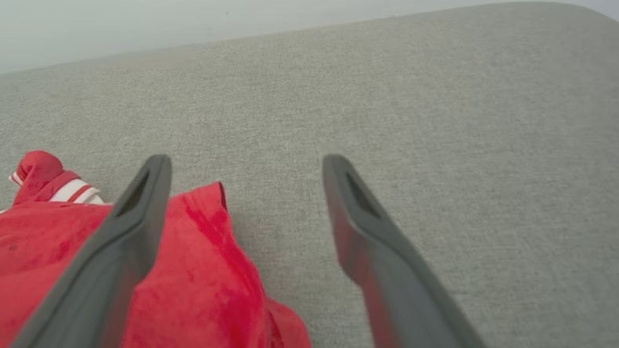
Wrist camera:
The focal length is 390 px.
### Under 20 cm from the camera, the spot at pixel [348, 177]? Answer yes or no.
Yes

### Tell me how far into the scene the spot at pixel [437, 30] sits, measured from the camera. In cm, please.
40.6 cm

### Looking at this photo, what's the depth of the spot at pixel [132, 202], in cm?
8.4 cm

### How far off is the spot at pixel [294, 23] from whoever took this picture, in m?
0.594 m

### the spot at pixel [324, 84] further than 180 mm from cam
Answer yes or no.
Yes

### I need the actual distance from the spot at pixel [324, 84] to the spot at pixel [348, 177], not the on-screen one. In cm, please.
25.2 cm

